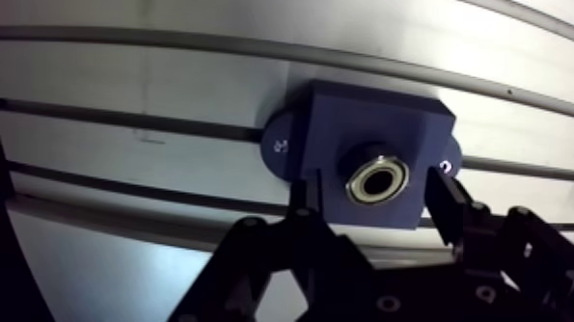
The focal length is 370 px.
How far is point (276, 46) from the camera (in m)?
0.190
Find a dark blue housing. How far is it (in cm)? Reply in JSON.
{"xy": [371, 128], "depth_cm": 18.1}
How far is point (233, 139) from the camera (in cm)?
20.9
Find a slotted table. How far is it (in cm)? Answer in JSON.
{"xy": [193, 75], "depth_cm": 18.9}
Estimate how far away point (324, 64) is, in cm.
19.2
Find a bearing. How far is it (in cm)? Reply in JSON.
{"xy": [378, 180], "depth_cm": 18.7}
